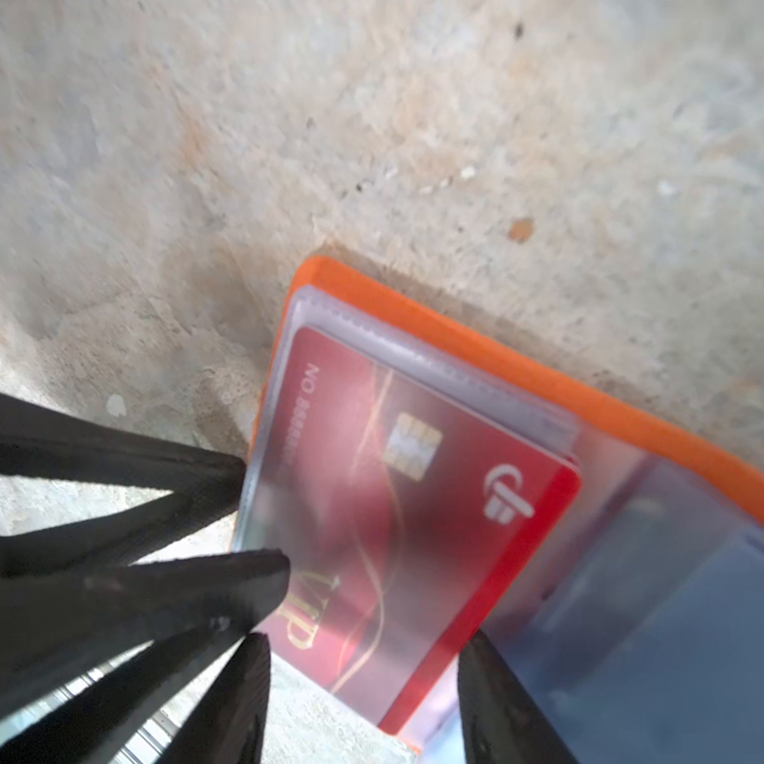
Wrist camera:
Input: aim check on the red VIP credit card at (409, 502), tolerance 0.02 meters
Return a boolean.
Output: False
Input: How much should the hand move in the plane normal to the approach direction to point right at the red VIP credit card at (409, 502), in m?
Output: The sideways and vertical offset from the gripper's axis to the red VIP credit card at (409, 502) is 0.011 meters right and 0.035 meters up.
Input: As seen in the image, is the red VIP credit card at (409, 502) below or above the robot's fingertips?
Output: In the image, the red VIP credit card at (409, 502) is above the robot's fingertips.
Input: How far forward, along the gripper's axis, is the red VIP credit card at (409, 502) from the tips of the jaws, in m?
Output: The forward distance from the fingertips along the tool axis to the red VIP credit card at (409, 502) is 0.006 meters.
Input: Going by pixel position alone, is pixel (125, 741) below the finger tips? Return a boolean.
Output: True.
